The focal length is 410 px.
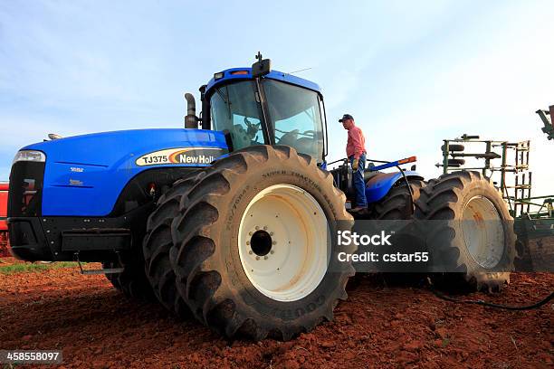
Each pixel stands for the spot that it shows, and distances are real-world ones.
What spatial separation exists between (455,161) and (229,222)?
10.6 m

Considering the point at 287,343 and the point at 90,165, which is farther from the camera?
the point at 90,165

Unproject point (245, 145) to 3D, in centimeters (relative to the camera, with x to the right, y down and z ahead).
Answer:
(-36, -45, 467)

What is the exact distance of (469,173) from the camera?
528cm

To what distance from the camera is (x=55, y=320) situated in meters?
4.48

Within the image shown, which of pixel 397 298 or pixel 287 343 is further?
pixel 397 298

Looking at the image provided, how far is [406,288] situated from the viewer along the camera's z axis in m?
4.85

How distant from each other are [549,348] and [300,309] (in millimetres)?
1867

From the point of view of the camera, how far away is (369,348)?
3129mm

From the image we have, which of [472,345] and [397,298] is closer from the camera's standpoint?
[472,345]

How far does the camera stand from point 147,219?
4.03 meters

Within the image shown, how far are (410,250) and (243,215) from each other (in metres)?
2.39

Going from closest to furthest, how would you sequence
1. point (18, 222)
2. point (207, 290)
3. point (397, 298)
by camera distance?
point (207, 290)
point (18, 222)
point (397, 298)

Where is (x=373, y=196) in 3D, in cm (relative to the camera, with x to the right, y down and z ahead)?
(130, 16, 550)

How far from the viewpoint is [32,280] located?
8281mm

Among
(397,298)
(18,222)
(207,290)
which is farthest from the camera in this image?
(397,298)

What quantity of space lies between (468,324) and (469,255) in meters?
1.34

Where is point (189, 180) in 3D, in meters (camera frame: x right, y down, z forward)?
(-0.79, -0.04, 3.71)

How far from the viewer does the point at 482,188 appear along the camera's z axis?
527cm

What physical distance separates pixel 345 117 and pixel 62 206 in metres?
3.95

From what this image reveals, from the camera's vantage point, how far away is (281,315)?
3270mm

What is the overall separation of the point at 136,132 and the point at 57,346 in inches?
82.6

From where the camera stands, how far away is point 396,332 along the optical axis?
341 cm
